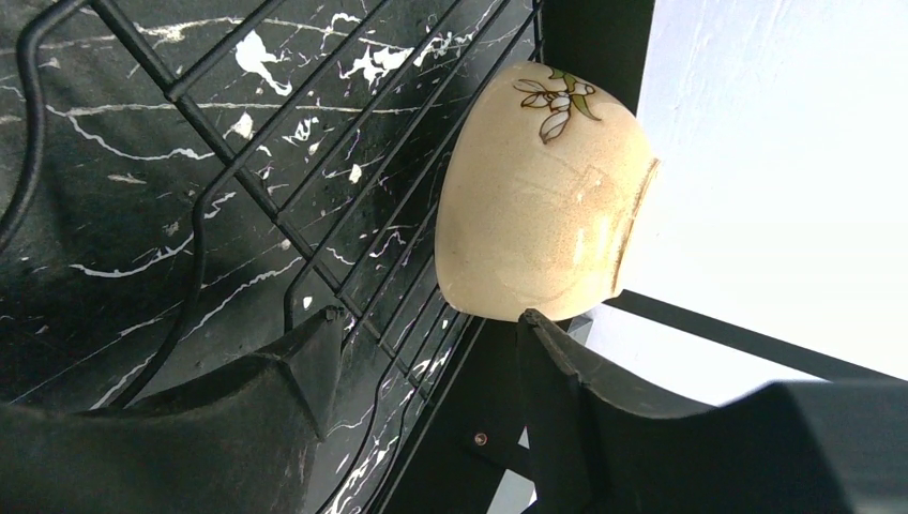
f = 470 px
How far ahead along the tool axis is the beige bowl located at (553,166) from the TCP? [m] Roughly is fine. 0.05 m
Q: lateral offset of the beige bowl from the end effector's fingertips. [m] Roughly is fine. right by 0.04 m
